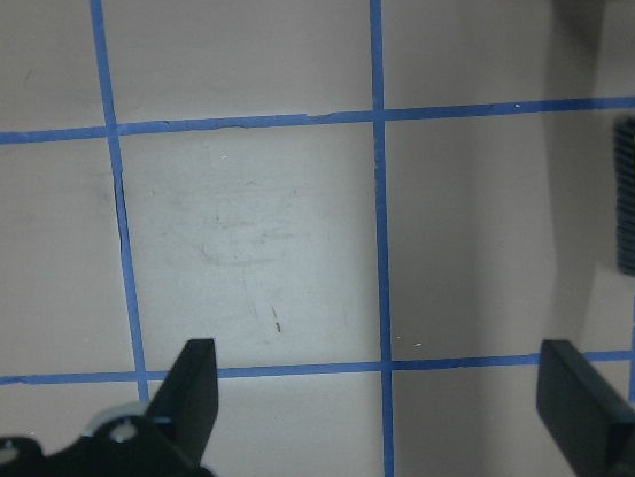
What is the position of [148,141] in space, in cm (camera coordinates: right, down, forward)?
(-15.1, -8.6, 48.4)

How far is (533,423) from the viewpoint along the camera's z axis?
1.718 feet

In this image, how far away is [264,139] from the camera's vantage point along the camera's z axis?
47.8 cm

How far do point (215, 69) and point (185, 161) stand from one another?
8.5cm

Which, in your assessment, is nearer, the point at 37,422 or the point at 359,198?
the point at 359,198

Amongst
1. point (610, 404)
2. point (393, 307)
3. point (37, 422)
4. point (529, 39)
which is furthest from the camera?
point (37, 422)

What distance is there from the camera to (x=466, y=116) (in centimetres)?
46.5

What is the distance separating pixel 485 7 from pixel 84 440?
0.455 meters

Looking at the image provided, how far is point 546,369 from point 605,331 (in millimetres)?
424

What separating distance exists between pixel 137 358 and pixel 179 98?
0.820 feet

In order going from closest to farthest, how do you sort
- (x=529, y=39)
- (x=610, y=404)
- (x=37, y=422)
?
(x=610, y=404)
(x=529, y=39)
(x=37, y=422)

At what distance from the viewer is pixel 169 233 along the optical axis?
0.501 m

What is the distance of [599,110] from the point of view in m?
0.458

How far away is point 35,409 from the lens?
546 mm

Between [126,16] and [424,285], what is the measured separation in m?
0.355

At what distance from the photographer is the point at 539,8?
443 mm

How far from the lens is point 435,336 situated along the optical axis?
1.672 feet

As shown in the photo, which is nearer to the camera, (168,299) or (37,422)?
(168,299)

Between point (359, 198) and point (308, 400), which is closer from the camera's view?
point (359, 198)

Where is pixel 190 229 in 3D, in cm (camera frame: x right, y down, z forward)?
(-11.7, -0.9, 49.9)

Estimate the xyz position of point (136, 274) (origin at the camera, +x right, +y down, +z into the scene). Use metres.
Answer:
(-0.169, 0.033, 0.511)

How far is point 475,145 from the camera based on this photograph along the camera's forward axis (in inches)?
18.49

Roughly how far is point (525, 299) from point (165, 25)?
0.405 metres
